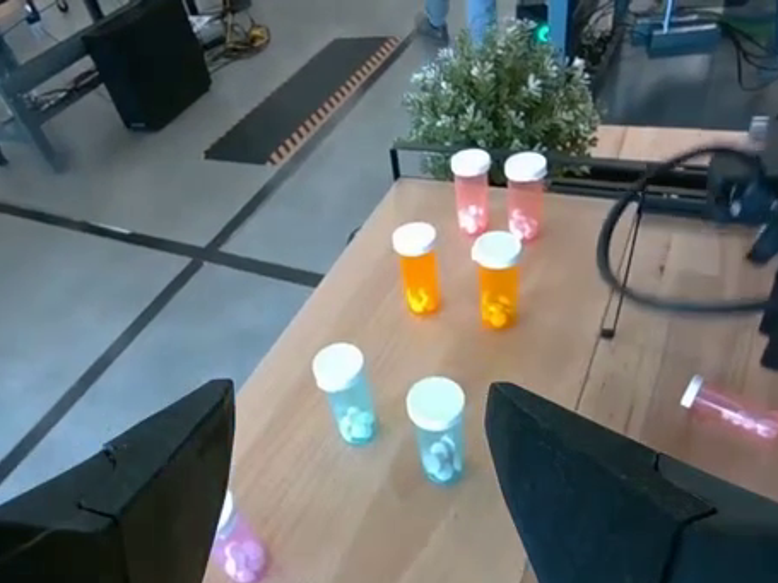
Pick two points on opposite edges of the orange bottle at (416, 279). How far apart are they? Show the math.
Real span ≈ 6.3 cm
Opposite edges: (412, 222), (419, 313)
Apparent span = √((419 - 412)² + (313 - 222)²) = 91 px
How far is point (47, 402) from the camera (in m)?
1.825
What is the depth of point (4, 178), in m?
3.150
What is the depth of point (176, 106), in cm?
318.0
